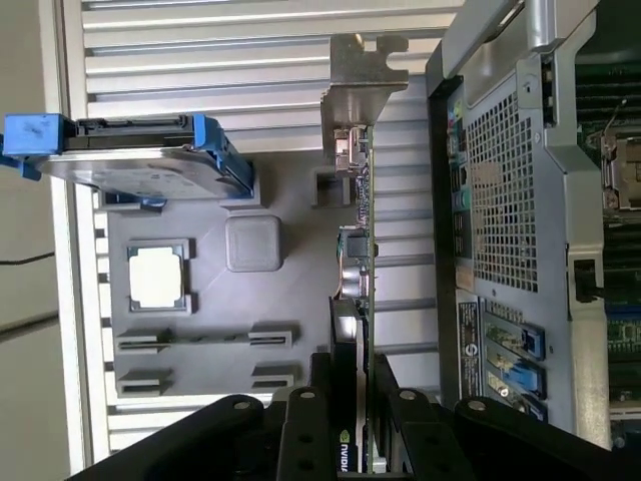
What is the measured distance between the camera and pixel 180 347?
342 millimetres

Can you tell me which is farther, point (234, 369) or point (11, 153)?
point (234, 369)

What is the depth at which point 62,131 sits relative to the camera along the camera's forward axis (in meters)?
0.188

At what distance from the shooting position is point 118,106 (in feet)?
1.135

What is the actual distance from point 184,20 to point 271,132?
0.412 feet

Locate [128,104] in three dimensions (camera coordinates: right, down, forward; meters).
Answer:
(-0.170, -0.123, 0.346)

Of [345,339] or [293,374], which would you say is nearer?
[345,339]

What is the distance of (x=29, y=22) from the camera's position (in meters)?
1.157

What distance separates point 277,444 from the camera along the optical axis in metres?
0.105

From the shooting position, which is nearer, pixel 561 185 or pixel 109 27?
pixel 561 185

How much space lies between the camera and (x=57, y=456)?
120.7 centimetres

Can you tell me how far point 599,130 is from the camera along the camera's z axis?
0.325 metres

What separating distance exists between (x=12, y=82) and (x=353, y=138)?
1433mm

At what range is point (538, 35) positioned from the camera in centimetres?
18.6

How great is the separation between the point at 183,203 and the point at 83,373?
0.586ft

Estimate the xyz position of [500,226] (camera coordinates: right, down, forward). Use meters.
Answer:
(0.111, -0.011, 0.244)

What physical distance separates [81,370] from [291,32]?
353mm

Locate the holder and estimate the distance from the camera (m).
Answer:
(291,282), 0.343 m
